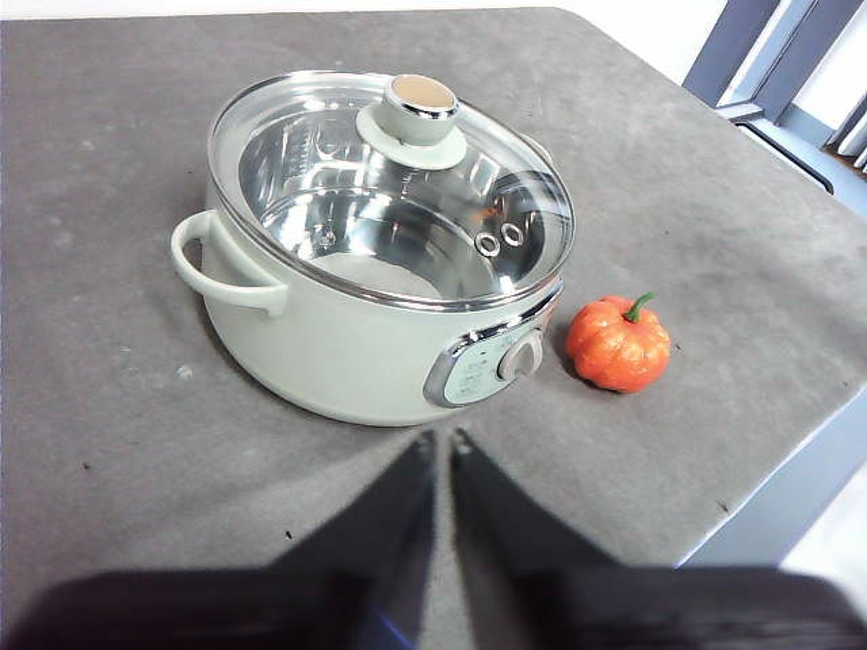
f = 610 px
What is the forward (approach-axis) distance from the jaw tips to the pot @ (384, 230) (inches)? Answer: Around 15.2in to go.
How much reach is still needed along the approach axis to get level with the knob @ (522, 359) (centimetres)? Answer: About 25.1cm.
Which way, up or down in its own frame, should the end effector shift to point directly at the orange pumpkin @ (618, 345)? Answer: The gripper should go down.
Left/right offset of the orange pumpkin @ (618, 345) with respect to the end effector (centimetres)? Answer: 13.5cm to the right, roughly.
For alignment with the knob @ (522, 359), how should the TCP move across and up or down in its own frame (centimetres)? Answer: You'd move 5.1cm to the right and 8.8cm down.
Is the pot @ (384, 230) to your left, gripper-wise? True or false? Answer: True.
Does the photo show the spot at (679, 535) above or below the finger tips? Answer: In the photo, the spot at (679, 535) is below the finger tips.
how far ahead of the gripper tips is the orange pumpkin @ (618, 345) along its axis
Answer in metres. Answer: About 0.326m, forward only.
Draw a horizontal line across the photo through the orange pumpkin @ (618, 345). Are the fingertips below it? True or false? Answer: True.
